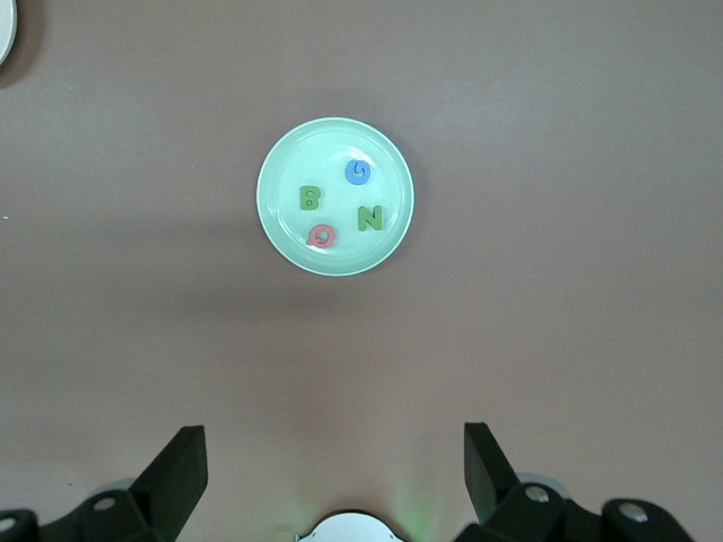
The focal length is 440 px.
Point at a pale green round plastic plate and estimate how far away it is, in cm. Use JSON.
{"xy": [334, 197], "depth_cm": 57.3}
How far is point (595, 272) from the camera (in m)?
0.591
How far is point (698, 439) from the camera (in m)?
0.650
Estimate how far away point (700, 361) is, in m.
0.619
